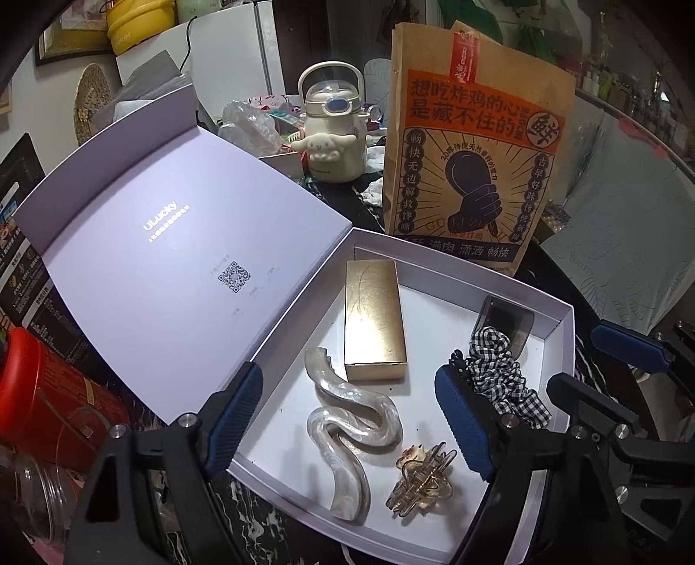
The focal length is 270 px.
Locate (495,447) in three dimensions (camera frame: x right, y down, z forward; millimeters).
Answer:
(45, 46, 61)

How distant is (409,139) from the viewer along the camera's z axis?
168 millimetres

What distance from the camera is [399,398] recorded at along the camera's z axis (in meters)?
0.195

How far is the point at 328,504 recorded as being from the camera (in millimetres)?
147

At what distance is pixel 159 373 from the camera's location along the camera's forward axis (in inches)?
5.34

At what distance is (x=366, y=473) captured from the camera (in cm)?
16.1

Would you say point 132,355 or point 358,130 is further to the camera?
point 358,130

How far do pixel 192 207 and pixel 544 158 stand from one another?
29.6cm

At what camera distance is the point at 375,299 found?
21.0 centimetres

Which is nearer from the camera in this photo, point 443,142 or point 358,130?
point 443,142

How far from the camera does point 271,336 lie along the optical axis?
17.8 cm

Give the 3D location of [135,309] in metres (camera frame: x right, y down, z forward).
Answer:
(-0.146, 0.010, 0.142)

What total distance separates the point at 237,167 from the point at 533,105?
25.9cm

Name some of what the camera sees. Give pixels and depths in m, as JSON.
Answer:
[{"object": "printed paper bag", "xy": [473, 160], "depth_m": 0.174}, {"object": "smoky translucent clip", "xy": [506, 321], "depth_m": 0.186}, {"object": "checked scrunchie", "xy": [504, 373], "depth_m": 0.162}, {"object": "gold box", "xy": [374, 317], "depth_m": 0.200}, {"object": "white box", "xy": [560, 343], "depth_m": 0.173}, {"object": "cream kettle-shaped bottle", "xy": [332, 130], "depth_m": 0.314}]

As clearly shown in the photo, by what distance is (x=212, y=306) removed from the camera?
16.6 centimetres

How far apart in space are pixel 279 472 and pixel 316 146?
1.230ft

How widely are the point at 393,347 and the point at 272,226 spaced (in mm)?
134

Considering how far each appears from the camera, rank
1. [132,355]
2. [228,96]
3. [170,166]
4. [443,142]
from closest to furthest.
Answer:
[132,355], [443,142], [170,166], [228,96]
